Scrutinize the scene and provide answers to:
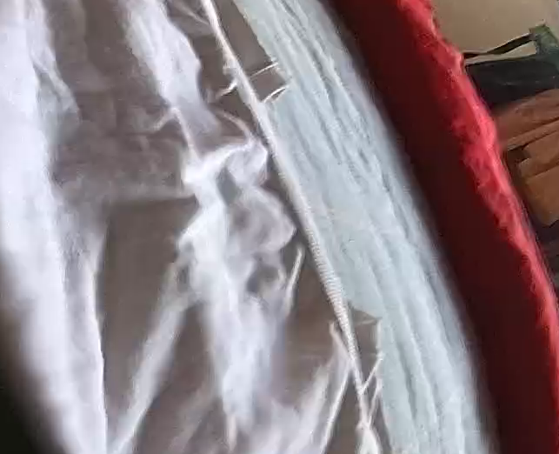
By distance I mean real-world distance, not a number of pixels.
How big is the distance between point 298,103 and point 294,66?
57 mm

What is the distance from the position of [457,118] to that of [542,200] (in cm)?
129.5

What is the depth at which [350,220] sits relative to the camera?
483 mm

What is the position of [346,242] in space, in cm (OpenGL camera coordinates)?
(4.7, -1.0, -45.6)

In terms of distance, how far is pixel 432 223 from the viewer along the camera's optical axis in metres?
0.821

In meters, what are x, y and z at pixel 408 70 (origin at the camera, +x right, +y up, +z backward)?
(0.183, 0.214, -0.865)

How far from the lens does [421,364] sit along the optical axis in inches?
20.87

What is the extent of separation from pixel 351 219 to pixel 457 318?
0.331m

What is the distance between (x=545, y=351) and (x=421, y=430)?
1.413ft

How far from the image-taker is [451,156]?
848 millimetres

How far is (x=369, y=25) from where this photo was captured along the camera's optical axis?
877mm

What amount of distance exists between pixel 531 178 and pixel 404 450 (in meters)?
1.781

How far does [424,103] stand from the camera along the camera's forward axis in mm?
859

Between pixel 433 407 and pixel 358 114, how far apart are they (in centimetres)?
30.3

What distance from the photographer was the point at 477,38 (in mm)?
2763

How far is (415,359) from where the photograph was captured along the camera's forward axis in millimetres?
525

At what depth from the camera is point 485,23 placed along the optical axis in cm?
275.1

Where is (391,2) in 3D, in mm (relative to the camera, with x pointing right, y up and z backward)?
(172, 318, -879)
